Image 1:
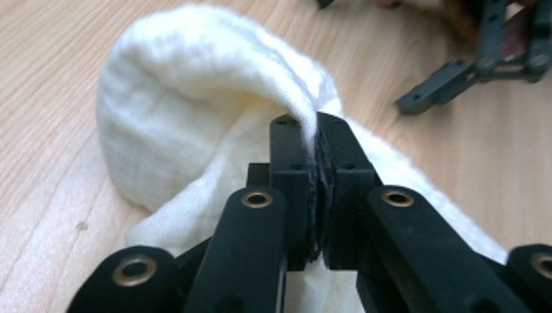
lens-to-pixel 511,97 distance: 0.244 m.
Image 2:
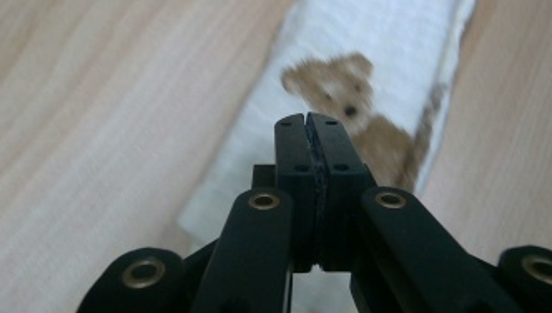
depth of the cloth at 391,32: 0.173 m.
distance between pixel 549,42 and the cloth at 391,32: 0.086 m.
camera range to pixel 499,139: 0.160 m.
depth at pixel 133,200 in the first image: 0.148 m.
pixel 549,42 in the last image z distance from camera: 0.182 m.
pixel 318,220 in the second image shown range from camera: 0.085 m.
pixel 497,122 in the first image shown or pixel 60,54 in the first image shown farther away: Pixel 497,122 in the first image shown.
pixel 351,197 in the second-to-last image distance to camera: 0.084 m.
